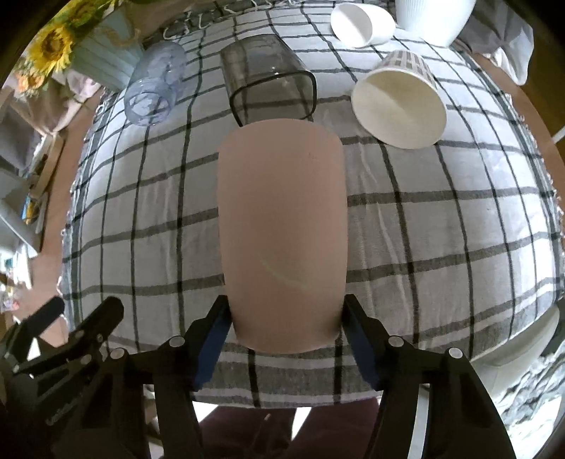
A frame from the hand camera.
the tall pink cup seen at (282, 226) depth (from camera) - 88 mm.
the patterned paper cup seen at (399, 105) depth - 126 mm.
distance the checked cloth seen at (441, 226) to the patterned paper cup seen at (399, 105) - 100 mm.
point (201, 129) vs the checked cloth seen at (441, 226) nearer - The checked cloth seen at (441, 226).
